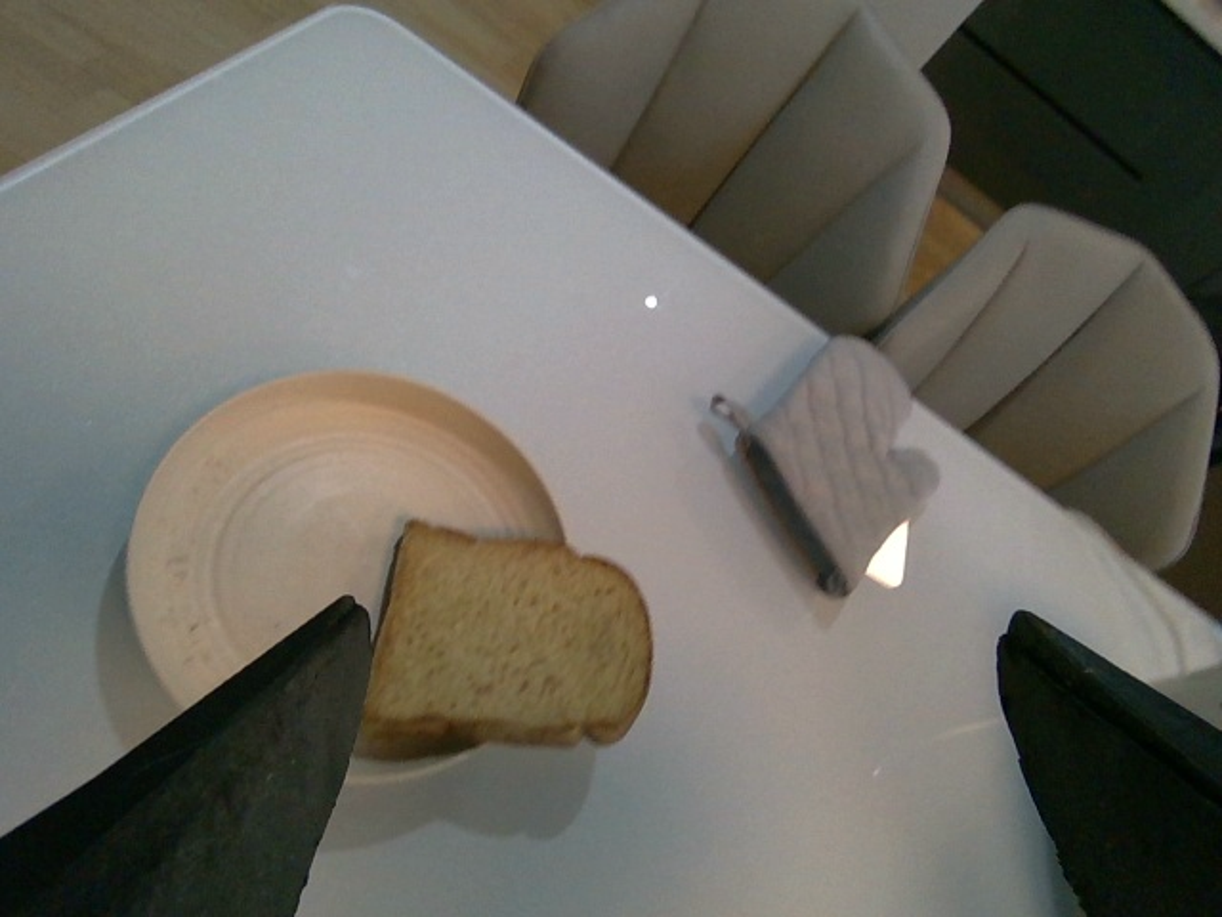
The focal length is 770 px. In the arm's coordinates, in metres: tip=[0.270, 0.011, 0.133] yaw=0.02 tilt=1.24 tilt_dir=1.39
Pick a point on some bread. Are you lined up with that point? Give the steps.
Bread: at (506, 644)
Spot straight below the gripper: (253, 914)
Offset right in the image: about 0.079 m
Offset up in the image: about 0.118 m
Image right, in the arm's axes = (cos(yaw), sin(yaw)) = (cos(0.02), sin(0.02)) = (1.000, 0.020)
Image up, in the arm's axes = (-sin(yaw), cos(yaw)) = (-0.020, 1.000)
Move = offset right * image right + offset up * image up = 0.079 * (1.000, 0.020) + 0.118 * (-0.020, 1.000) = (0.077, 0.120) m
Target = tip + move = (0.270, 0.011) + (0.077, 0.120) = (0.347, 0.131) m
Distance to move = sqrt(0.077^2 + 0.120^2) = 0.143 m
Lined up (within 0.02 m)? 0.143 >= 0.02, so no
